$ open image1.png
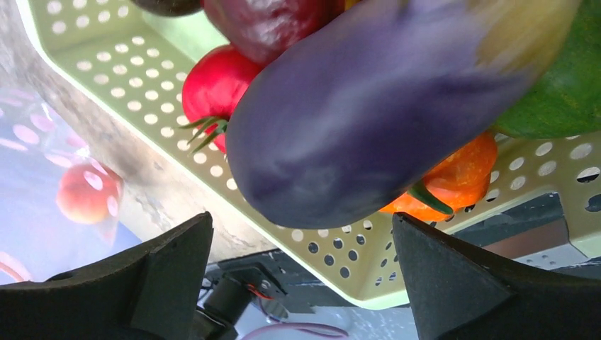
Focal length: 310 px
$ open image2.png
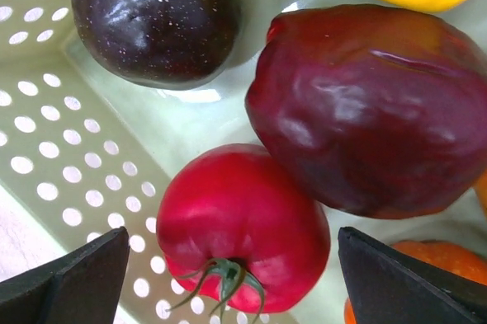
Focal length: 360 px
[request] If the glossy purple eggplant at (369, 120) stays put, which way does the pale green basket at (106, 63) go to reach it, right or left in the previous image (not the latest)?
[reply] right
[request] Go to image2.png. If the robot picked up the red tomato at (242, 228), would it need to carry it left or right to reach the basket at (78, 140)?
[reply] left
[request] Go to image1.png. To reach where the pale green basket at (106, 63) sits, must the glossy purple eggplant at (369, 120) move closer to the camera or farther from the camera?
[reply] farther
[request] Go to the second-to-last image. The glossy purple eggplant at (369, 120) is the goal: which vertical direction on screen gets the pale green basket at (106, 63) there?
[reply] down
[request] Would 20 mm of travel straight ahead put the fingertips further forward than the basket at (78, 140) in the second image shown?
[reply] no
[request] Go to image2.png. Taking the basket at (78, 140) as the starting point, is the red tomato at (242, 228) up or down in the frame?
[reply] down
